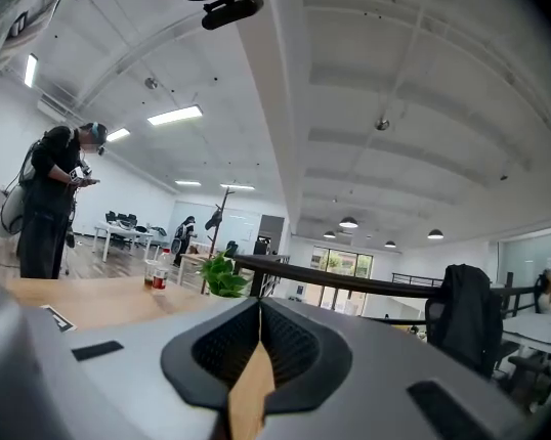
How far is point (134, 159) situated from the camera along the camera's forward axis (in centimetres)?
431.8

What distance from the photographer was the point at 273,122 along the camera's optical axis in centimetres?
125.3

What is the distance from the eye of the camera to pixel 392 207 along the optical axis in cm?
522.6

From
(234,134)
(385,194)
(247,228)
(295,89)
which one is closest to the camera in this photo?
(295,89)

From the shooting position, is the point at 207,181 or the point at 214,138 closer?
the point at 214,138

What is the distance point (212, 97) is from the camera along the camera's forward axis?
8.157ft

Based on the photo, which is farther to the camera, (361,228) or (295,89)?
(361,228)

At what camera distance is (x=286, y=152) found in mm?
1732

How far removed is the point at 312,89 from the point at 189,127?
313.4 centimetres

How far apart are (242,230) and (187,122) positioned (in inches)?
163.30

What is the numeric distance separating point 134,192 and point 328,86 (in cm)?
696.0

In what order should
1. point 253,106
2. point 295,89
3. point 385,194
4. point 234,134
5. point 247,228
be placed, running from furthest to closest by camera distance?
point 247,228 > point 385,194 > point 234,134 > point 253,106 > point 295,89

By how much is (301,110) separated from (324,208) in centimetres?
451.1

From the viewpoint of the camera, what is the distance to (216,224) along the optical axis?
5.601ft

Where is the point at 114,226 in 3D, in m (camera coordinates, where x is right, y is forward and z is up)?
(-3.470, 2.339, -0.131)

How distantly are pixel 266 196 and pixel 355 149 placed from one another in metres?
3.810

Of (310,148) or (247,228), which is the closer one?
(310,148)

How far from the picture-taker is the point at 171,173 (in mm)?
5805

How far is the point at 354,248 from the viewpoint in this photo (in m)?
6.665

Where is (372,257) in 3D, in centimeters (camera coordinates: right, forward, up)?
(454.2, 662.9, -171.2)

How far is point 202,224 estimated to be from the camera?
6023 millimetres

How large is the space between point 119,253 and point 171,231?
3.118 meters

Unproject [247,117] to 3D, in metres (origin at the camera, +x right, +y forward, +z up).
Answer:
(-0.572, 2.989, 2.252)
